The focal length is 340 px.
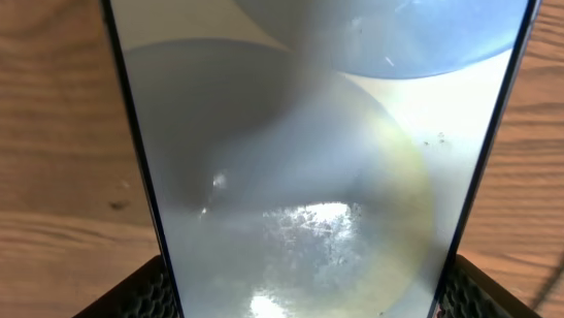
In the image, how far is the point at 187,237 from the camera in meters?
0.081

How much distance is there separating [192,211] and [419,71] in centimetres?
5.6

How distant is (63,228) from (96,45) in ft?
0.361

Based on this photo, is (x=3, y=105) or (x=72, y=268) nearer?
(x=3, y=105)

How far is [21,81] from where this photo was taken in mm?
160

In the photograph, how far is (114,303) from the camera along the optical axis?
0.222ft

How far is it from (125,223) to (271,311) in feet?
0.450

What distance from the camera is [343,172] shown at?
0.234 feet

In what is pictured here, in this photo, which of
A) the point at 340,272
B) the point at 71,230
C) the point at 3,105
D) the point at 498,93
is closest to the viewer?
the point at 498,93

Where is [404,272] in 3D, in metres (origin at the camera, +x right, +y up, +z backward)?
(0.031, -0.029, -0.084)

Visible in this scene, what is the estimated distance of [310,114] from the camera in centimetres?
6.5

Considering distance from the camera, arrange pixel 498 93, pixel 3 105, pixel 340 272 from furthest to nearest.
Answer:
pixel 3 105
pixel 340 272
pixel 498 93

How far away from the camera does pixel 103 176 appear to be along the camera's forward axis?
183mm

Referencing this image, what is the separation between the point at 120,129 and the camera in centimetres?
17.1

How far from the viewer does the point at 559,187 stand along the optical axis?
0.629ft

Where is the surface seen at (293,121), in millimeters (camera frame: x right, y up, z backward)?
(2, 7, -66)

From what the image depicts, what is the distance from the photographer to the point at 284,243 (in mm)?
81

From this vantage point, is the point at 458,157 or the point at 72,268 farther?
the point at 72,268

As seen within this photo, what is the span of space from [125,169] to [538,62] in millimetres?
218

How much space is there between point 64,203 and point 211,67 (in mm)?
173

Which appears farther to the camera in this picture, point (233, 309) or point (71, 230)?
point (71, 230)

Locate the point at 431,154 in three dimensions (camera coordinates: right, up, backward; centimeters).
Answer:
(3.1, 0.1, -6.9)

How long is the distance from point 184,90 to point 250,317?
0.064 meters
